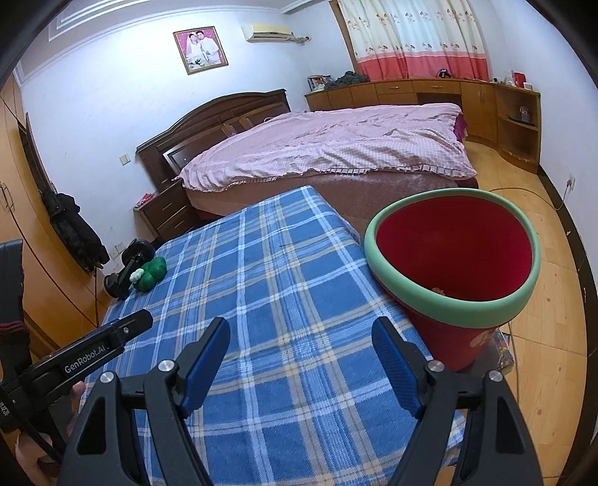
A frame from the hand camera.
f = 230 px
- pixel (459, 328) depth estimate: 17.3 centimetres
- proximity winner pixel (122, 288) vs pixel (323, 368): pixel (323, 368)
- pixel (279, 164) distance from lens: 104.4 centimetres
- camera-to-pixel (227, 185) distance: 128.1 centimetres
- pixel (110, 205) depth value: 146.3 centimetres
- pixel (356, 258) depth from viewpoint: 29.2 centimetres
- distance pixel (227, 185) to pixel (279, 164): 41.2 centimetres
